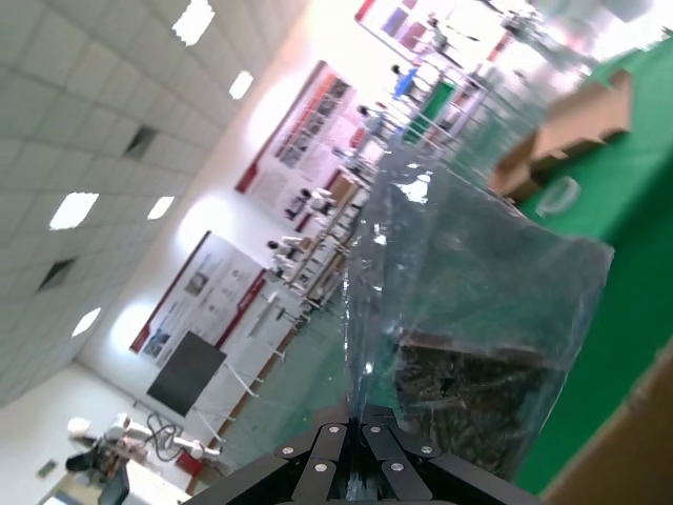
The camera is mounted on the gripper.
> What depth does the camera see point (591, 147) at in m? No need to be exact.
about 0.9 metres
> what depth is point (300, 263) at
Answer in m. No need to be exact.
about 7.5 metres
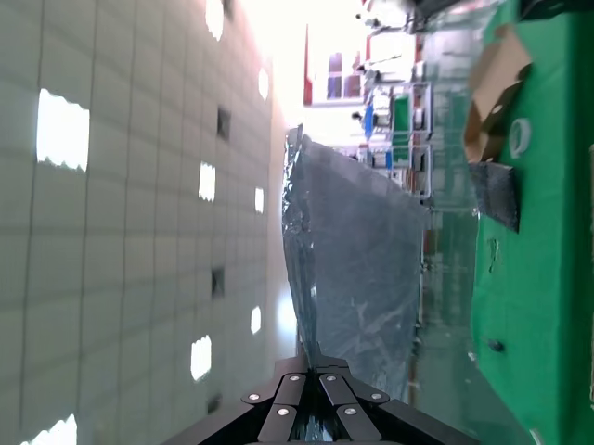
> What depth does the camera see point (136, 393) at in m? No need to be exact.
about 4.3 metres
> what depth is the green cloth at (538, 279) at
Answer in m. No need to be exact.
about 0.8 metres
